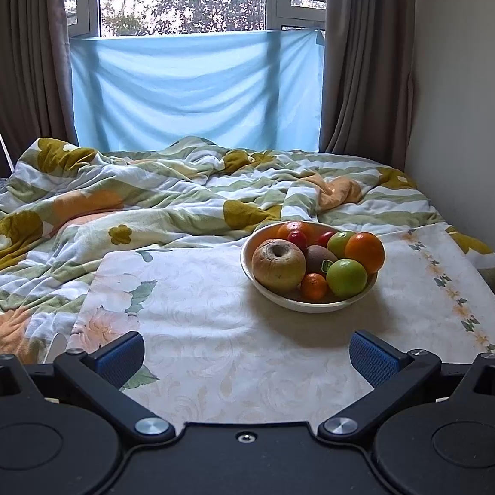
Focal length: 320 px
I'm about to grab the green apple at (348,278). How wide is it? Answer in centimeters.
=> 5.2cm.
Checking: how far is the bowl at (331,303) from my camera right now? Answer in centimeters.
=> 41.2cm.
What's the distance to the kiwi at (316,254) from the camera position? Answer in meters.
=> 0.437m.
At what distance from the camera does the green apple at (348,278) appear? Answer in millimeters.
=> 392mm.
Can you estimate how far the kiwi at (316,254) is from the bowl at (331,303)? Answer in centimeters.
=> 7.1cm.
